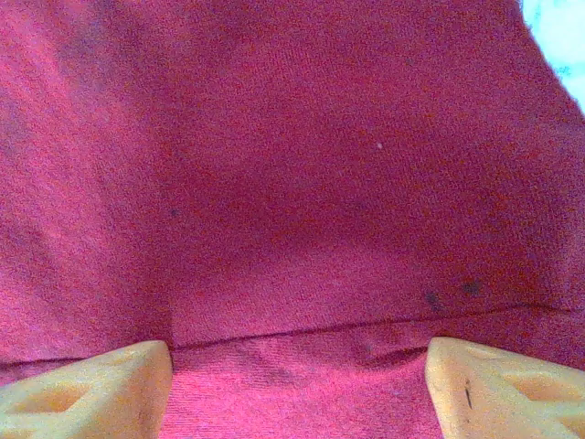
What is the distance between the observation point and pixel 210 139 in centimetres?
9.2

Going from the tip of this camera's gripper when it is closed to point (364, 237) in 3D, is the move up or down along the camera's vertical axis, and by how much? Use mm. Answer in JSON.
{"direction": "up", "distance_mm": 31}

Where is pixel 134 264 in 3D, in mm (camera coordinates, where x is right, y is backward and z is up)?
(-44, -96, -12)

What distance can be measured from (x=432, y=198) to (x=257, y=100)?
50mm

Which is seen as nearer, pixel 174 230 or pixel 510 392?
pixel 510 392

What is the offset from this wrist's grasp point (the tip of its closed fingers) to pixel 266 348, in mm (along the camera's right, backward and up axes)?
(-9, -1, 1)

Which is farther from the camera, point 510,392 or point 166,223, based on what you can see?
point 166,223

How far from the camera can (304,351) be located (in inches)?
3.64

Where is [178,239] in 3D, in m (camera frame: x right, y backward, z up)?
(-0.031, -0.095, -0.005)

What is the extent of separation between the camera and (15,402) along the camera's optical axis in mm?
63

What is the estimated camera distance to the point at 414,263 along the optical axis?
8.9 cm

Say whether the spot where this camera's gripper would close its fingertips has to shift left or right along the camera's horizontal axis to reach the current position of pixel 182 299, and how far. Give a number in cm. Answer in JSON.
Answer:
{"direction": "left", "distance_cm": 3.2}

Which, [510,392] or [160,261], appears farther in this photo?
[160,261]

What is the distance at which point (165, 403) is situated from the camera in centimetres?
9.1

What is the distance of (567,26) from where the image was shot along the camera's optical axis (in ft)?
0.256

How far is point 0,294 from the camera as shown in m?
0.097

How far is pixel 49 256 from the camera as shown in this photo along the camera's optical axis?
0.098 metres

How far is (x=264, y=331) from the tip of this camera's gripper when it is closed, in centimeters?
1.1

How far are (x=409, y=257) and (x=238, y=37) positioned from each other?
7.0 centimetres

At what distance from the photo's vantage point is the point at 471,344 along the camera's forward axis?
84 millimetres

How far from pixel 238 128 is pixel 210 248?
32 mm

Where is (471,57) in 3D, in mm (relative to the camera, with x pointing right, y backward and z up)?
(42, -84, 38)

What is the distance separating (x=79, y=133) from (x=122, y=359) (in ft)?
0.202

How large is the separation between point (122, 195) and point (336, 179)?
5.7 cm

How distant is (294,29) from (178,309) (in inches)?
3.08
